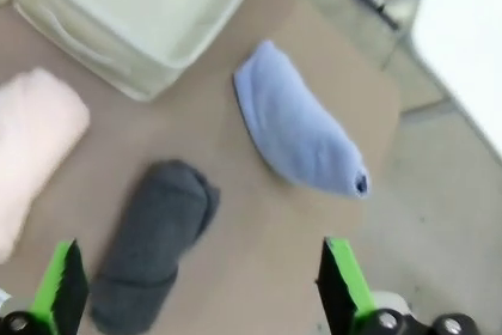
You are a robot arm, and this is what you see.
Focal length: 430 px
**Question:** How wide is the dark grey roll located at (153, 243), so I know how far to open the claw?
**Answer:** 8.1cm

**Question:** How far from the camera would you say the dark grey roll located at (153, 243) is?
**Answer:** 43.8cm

